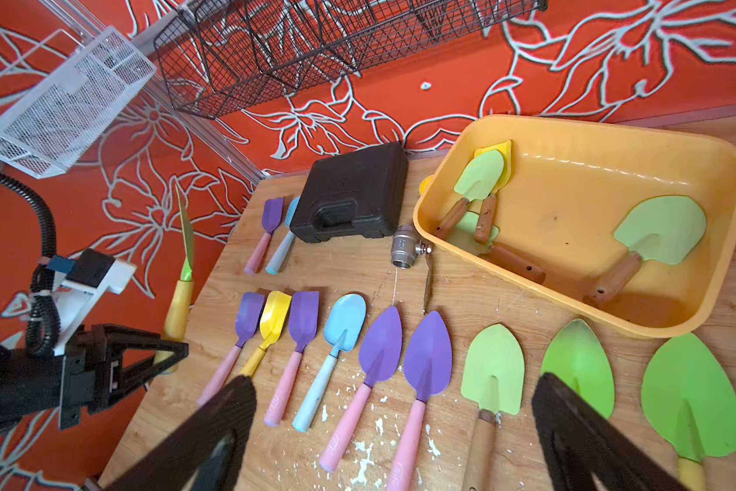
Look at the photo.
Measured from the gripper's fingertips, which is farther: the yellow handle at (691, 472) or the shovel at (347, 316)?
the shovel

In the camera view, which way is the shovel from the brown handle at (477, 472): left or right?
left

Does a 1.9 in forward stroke of the gripper leave the fingertips short of the brown handle at (477, 472)? Yes or no?
yes

On screen, must the shovel move down or up to reach the brown handle at (477, 472)?
down

